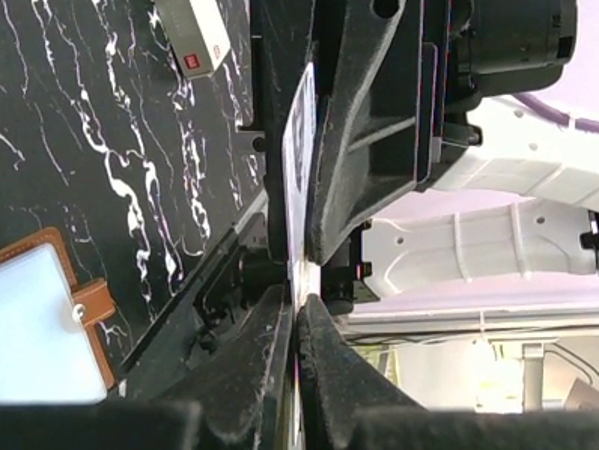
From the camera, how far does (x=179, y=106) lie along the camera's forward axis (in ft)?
1.75

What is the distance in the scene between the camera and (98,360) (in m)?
0.33

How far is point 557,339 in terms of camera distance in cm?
83.4

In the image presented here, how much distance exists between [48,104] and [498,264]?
0.37 meters

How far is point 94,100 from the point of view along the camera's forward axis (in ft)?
1.34

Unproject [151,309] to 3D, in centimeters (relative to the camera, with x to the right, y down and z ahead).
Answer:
(-11.4, 6.5, 45.5)

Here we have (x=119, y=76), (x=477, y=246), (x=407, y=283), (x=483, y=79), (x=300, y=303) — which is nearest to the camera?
(x=300, y=303)

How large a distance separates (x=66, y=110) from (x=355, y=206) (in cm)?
27.0

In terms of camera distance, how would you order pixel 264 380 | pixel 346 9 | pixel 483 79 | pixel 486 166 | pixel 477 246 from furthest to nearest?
pixel 477 246 > pixel 486 166 > pixel 483 79 > pixel 346 9 > pixel 264 380

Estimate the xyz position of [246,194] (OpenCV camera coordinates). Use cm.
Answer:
(-6.0, -3.4, 67.0)

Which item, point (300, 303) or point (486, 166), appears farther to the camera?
point (486, 166)

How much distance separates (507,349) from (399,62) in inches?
30.03

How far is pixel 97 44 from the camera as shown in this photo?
41.8cm

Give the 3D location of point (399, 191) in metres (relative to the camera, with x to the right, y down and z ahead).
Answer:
(0.033, -0.011, 0.195)

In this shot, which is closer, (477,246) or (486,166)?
(486,166)

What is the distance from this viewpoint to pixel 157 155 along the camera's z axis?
0.48 m

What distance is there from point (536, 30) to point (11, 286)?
0.27 meters

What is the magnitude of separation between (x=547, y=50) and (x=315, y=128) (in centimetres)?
15.3

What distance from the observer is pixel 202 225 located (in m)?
0.55

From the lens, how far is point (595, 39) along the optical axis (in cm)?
69.1

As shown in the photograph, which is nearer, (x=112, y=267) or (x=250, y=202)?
(x=112, y=267)

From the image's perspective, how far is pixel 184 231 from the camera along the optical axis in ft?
1.70

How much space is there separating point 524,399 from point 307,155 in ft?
2.71
